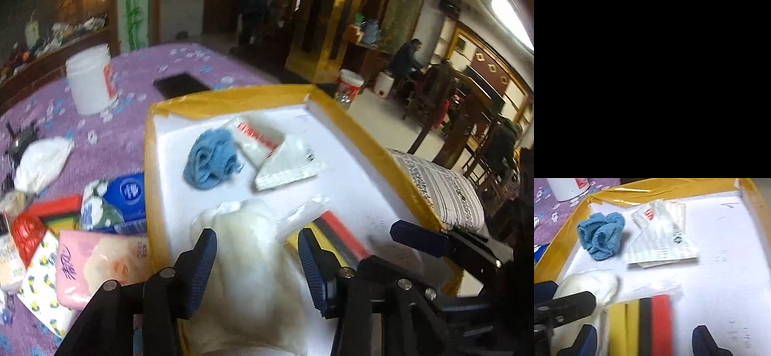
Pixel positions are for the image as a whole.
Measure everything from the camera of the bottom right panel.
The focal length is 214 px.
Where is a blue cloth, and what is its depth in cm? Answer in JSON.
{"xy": [602, 235], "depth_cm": 22.0}
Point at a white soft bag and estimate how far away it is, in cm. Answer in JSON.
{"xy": [595, 287], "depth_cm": 18.7}
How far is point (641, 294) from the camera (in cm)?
19.8
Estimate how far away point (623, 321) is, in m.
0.159
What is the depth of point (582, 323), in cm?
16.7
